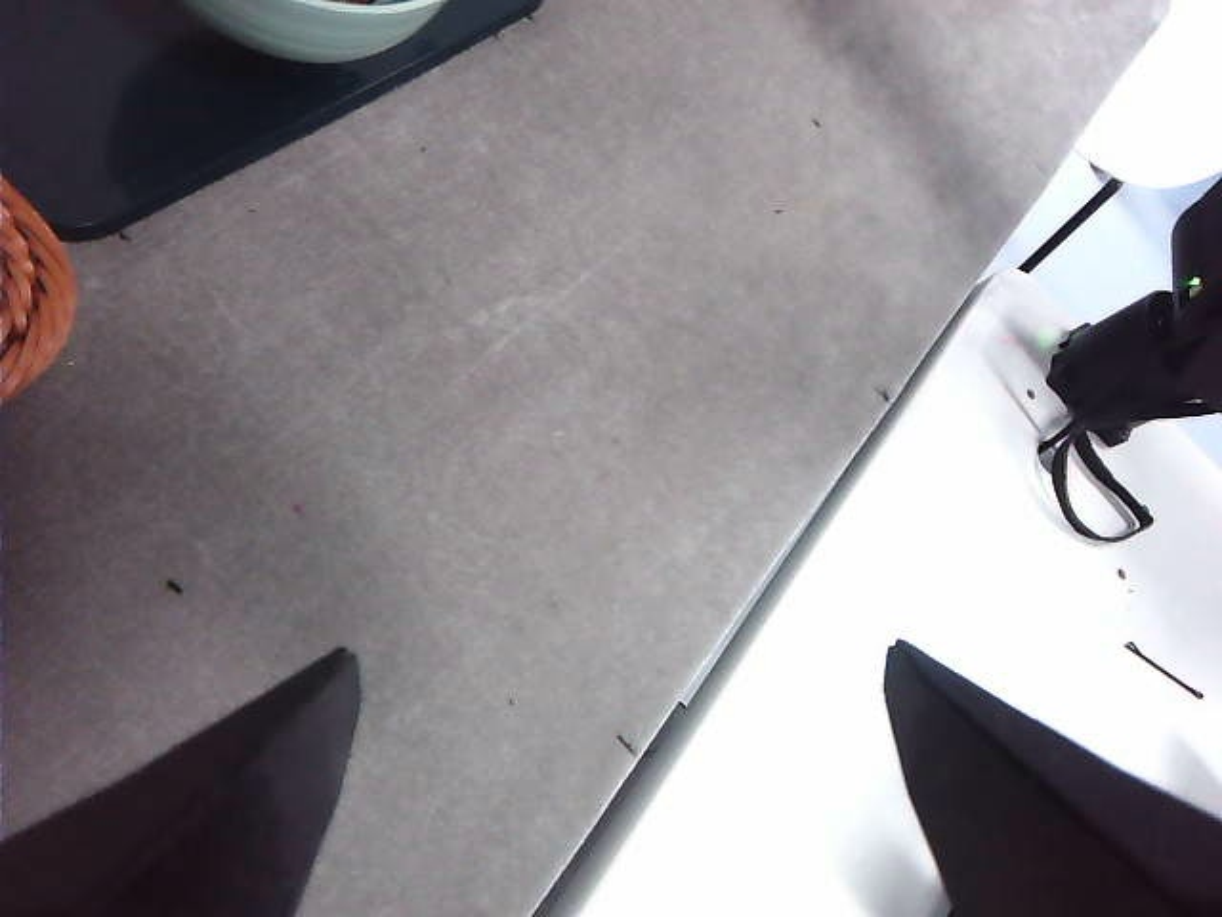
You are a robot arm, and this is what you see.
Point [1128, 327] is 5 cm above the countertop.
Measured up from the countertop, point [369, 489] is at 0 cm.
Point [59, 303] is 6 cm above the countertop.
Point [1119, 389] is 4 cm above the countertop.
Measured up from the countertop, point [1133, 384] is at 5 cm.
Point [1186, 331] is 9 cm above the countertop.
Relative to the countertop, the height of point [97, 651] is 0 cm.
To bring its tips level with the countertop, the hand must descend 18 cm.
